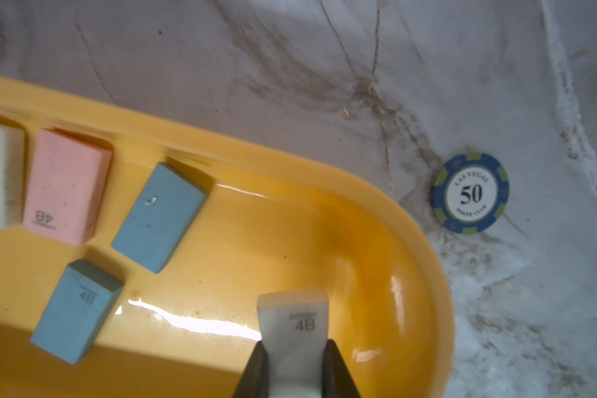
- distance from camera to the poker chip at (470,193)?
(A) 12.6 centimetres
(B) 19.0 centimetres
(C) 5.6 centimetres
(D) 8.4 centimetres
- (A)
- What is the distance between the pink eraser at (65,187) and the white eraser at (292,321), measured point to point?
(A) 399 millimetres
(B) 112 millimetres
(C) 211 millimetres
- (B)
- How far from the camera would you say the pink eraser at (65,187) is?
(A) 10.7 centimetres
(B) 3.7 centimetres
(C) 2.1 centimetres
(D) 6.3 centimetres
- (A)
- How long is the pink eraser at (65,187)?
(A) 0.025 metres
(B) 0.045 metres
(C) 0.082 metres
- (B)
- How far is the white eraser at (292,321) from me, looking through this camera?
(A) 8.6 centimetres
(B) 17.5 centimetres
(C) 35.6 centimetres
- (A)
